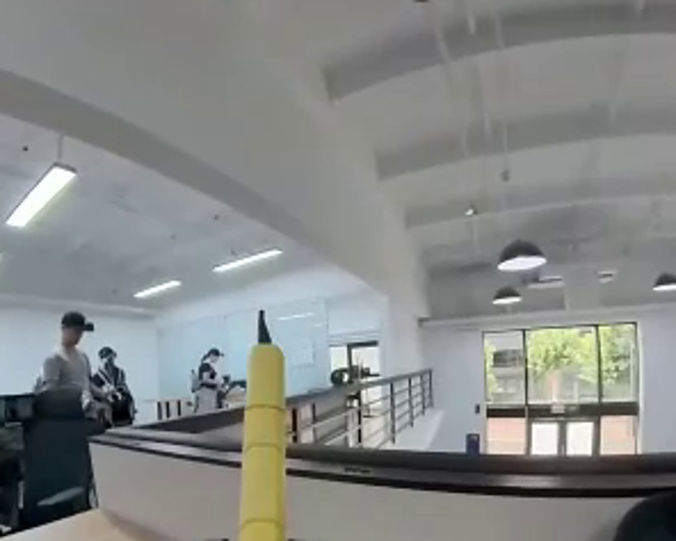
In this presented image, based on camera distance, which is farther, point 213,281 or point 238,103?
point 213,281

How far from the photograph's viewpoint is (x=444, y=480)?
0.480m

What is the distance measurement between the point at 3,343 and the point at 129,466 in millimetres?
6514

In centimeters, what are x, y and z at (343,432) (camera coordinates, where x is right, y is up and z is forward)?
(9.2, -143.2, 289.8)

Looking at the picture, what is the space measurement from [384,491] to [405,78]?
12.171ft

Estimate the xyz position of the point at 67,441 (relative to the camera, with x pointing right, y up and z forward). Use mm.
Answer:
(-1439, -837, 1324)

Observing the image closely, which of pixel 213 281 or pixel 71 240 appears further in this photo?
pixel 213 281

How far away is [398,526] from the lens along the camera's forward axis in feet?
1.549

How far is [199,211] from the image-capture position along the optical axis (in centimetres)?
527.7

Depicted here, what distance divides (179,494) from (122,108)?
1.432 m

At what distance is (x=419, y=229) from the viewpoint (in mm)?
6236

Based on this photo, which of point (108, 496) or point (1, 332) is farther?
point (1, 332)

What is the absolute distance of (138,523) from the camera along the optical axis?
2.322ft

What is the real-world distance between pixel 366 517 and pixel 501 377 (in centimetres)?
726.8

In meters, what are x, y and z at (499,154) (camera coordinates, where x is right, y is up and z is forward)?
(1.961, 1.475, 4.362)

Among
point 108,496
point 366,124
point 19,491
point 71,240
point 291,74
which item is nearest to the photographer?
point 108,496

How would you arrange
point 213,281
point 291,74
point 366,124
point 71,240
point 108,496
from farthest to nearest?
point 213,281
point 71,240
point 366,124
point 291,74
point 108,496

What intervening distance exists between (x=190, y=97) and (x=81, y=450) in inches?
76.50

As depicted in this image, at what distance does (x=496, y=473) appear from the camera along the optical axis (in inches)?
19.39

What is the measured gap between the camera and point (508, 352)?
6.804 metres

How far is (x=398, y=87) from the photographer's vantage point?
354.6cm

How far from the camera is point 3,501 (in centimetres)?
110.0

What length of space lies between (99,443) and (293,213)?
1872mm
